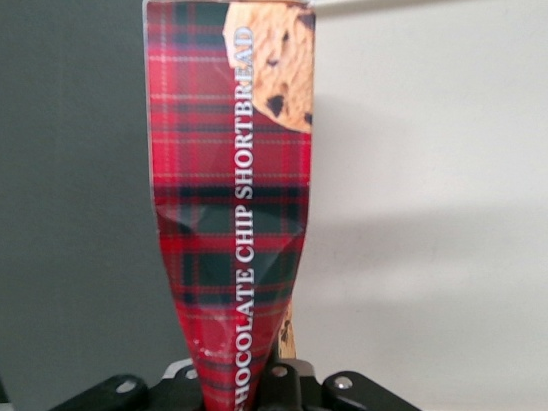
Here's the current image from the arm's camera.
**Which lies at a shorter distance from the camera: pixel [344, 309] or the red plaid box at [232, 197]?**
The red plaid box at [232, 197]

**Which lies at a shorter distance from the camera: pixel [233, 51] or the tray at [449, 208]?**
Pixel [233, 51]

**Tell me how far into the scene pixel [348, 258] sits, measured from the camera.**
Approx. 20.3 cm

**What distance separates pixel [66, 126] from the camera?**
Approx. 21.4 cm

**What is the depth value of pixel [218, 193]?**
Approx. 8.1 cm

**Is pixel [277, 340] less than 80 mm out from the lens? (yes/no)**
No

